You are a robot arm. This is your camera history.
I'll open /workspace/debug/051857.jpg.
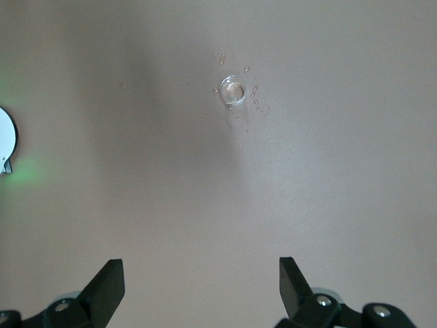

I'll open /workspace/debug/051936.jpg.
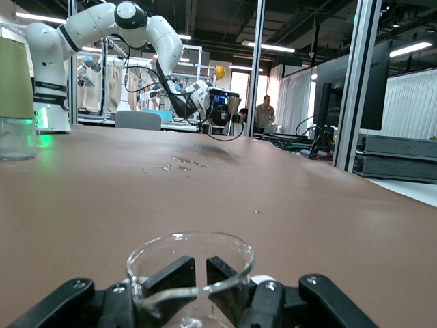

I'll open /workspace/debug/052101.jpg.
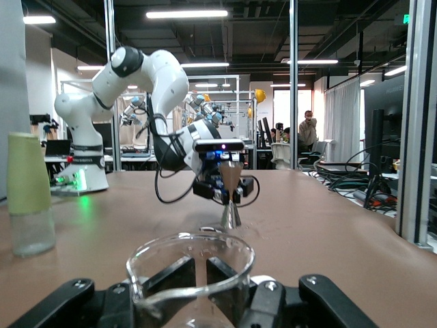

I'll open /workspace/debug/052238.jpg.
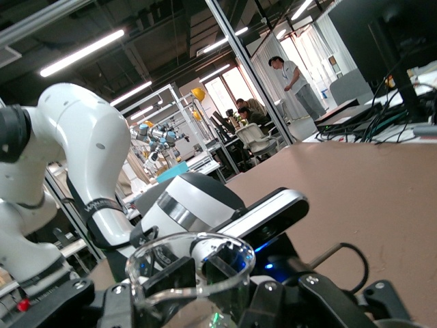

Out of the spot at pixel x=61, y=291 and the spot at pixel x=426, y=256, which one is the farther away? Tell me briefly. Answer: the spot at pixel x=426, y=256
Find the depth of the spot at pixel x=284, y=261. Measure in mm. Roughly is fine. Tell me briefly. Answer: The spot at pixel x=284, y=261 sits about 188 mm away.
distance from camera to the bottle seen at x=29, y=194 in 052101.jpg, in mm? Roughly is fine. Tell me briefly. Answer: 494 mm, roughly.
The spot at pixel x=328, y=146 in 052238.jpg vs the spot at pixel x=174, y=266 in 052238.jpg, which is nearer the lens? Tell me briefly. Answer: the spot at pixel x=174, y=266 in 052238.jpg
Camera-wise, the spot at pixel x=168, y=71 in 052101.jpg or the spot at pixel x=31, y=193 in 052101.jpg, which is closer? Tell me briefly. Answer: The spot at pixel x=31, y=193 in 052101.jpg is closer.
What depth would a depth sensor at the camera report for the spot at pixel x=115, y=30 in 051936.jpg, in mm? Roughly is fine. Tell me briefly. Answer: Depth: 958 mm.
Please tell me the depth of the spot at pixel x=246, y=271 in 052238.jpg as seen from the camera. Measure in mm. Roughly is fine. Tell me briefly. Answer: Depth: 113 mm.
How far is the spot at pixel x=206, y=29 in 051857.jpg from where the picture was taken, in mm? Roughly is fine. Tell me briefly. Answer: It's 539 mm away.
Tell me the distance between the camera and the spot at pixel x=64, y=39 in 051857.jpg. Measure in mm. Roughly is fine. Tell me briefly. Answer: Close to 576 mm.
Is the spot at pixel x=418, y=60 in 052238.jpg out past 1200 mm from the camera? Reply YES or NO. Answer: NO.
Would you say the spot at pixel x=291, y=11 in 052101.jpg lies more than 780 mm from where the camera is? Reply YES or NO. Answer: YES.
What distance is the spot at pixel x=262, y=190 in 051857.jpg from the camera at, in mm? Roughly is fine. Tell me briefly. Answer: It's roughly 565 mm from the lens.
